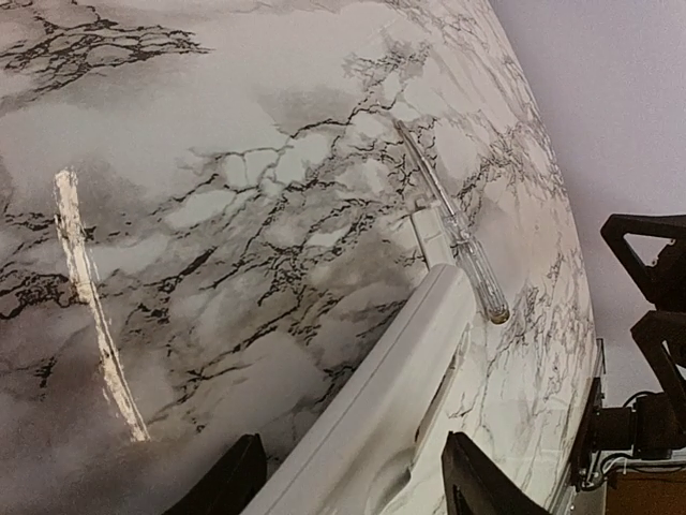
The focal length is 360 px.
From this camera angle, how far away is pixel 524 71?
0.525m

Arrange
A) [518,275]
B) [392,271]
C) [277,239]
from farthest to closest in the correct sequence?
[518,275] > [392,271] > [277,239]

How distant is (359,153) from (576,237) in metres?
0.481

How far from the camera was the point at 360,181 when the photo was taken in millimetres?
151

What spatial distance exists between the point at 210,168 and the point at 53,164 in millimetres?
48

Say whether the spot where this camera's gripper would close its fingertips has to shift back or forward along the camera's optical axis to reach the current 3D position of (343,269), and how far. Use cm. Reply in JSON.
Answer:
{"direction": "forward", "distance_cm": 4.2}

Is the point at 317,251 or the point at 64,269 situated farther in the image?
the point at 317,251

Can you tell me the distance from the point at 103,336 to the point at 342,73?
14.9cm

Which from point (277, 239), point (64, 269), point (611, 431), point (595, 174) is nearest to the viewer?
point (64, 269)

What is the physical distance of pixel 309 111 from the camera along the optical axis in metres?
0.137

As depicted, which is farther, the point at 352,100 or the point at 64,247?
the point at 352,100

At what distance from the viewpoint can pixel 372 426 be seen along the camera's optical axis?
89 millimetres

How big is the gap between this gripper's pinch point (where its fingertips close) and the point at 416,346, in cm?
3.8

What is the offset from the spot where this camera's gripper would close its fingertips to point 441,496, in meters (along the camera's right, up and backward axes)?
(0.045, -0.063, -0.060)

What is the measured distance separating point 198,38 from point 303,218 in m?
0.079

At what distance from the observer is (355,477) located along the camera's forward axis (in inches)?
3.28

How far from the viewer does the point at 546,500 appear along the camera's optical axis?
265mm

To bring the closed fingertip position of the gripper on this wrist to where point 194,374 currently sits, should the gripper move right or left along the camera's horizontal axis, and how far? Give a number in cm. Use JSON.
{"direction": "left", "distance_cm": 4.3}

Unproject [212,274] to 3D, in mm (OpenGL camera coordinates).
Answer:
(-39, -3, -99)

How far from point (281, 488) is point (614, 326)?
26.30 inches

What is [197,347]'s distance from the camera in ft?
0.302

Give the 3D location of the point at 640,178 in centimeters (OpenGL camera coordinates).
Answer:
(47.1, 14.0, -44.5)

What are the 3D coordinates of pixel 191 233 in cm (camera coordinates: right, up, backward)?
(-4.5, 0.9, -9.7)

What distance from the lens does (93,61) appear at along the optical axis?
79 millimetres

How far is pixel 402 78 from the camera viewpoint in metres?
0.195

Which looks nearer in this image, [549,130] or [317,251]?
[317,251]

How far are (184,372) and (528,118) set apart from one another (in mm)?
493
